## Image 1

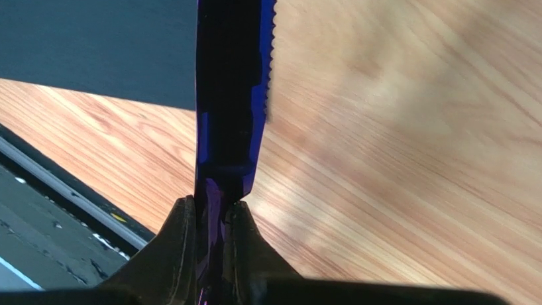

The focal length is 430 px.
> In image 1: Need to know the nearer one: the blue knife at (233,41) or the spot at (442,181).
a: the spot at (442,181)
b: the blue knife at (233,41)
b
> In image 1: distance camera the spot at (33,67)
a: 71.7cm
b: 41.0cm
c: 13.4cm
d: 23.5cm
d
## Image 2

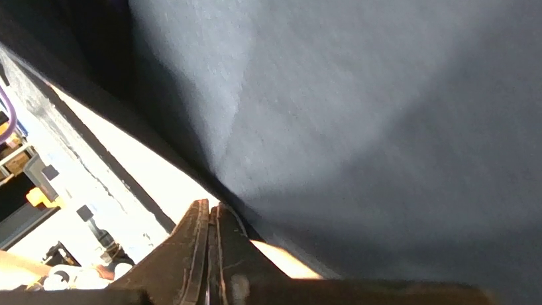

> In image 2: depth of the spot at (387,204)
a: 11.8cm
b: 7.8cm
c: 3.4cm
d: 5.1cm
b
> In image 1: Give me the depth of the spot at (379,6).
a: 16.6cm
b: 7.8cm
a
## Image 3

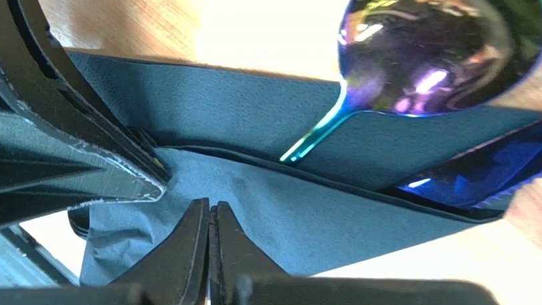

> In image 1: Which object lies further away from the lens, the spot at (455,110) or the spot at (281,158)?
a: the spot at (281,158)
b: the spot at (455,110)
a
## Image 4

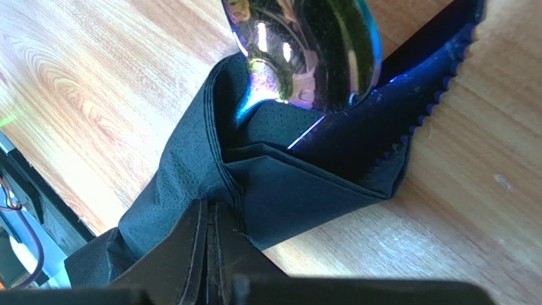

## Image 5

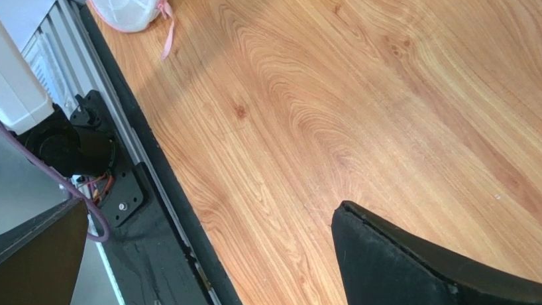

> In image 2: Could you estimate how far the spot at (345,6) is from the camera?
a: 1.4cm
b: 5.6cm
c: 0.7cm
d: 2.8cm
b
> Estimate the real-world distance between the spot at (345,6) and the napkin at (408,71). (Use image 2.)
1.1cm.
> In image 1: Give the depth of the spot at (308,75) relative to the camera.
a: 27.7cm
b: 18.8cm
b
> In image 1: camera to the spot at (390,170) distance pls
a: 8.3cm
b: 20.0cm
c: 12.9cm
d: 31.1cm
b
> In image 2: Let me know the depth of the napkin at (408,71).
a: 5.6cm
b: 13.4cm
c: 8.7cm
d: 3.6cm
a
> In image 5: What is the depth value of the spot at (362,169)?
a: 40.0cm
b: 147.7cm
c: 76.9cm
a
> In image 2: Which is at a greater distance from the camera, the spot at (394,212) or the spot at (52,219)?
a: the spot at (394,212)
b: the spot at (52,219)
b
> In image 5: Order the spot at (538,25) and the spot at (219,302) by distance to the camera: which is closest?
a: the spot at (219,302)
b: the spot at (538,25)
b
